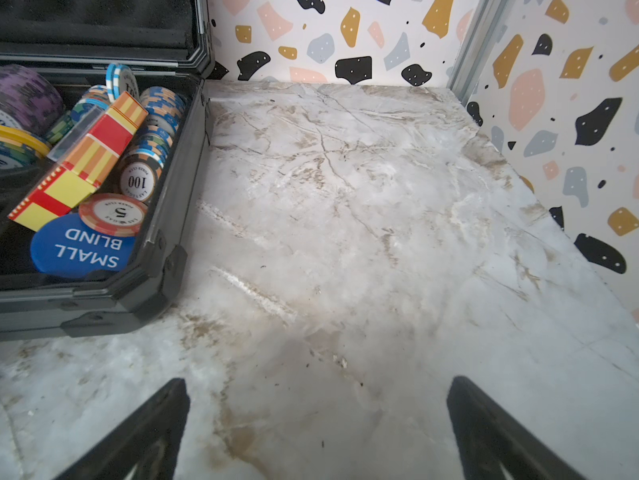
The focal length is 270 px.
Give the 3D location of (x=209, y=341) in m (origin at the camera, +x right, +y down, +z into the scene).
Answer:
(-0.066, 0.056, 0.160)

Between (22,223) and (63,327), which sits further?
(22,223)

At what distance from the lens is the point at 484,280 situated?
200mm

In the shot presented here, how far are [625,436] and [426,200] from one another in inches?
7.09

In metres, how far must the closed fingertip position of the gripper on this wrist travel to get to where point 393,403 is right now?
0.074

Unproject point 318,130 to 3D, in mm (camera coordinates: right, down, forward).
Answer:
(-1, -114, 299)

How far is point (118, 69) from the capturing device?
206mm

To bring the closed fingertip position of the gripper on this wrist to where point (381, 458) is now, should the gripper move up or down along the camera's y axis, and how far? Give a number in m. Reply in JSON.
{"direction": "down", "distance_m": 0.051}

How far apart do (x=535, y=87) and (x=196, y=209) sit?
1.276 ft

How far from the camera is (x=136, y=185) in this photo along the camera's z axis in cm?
19.5

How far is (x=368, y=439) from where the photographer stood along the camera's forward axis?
138mm

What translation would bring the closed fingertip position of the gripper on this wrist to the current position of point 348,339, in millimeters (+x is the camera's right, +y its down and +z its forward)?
(17, 7, 71)

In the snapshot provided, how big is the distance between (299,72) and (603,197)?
37.9 centimetres

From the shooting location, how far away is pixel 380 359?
161 mm

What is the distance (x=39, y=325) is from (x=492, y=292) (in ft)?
0.889

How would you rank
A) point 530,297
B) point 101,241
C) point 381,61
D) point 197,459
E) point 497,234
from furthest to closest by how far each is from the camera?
point 381,61 → point 497,234 → point 530,297 → point 101,241 → point 197,459

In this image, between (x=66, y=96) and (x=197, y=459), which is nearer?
(x=197, y=459)

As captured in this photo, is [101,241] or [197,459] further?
[101,241]

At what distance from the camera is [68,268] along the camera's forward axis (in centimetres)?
14.5

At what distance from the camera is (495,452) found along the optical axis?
7.3 cm

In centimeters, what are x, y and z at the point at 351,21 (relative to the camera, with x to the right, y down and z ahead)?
(4.2, -26.8, 35.3)

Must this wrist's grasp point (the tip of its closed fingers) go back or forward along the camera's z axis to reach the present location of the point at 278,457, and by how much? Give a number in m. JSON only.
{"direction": "forward", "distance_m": 0.035}

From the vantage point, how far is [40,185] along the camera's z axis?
154 millimetres

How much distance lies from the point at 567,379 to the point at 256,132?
1.026 feet

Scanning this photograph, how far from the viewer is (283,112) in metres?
0.317

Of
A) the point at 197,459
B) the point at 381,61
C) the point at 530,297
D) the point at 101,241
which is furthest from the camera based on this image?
the point at 381,61

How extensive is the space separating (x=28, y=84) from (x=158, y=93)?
88 millimetres
